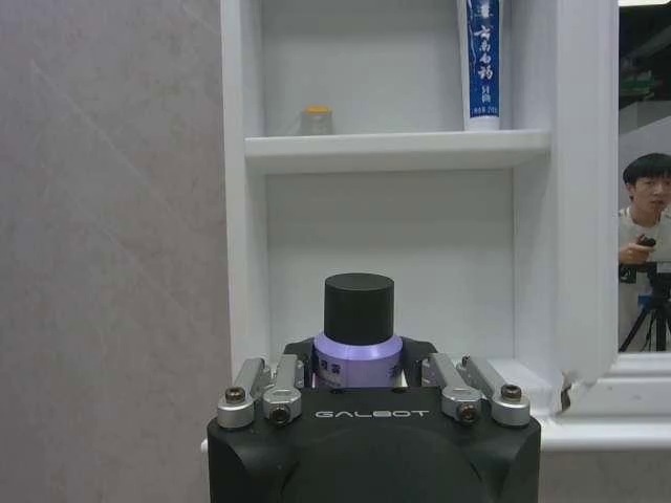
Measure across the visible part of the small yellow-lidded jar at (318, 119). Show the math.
Physical size ≈ 3.1 cm
Edge pixels: (300, 121), (332, 119)
Apparent size = √((332 − 300)² + (121 − 119)²) = 32 px
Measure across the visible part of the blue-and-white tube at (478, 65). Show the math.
Physical size ≈ 3.6 cm
Edge pixels: (461, 65), (500, 65)
Apparent size = 500 − 461 = 39 px
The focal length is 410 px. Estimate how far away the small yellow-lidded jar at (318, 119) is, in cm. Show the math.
Distance from the camera = focal length × physical size ÷ apparent size = 410 × 3.1 ÷ 32 = 39.7 cm
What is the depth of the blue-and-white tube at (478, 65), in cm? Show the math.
Distance from the camera = focal length × physical size ÷ apparent size = 410 × 3.6 ÷ 39 = 37.8 cm
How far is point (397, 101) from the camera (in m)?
0.434
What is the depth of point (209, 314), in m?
0.463
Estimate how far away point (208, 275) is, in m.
0.463
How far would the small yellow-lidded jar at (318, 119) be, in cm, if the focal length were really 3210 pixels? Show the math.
Distance from the camera = focal length × physical size ÷ apparent size = 3210 × 3.1 ÷ 32 = 311.0 cm
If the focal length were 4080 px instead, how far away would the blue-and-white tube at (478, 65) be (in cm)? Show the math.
Distance from the camera = focal length × physical size ÷ apparent size = 4080 × 3.6 ÷ 39 = 376.6 cm
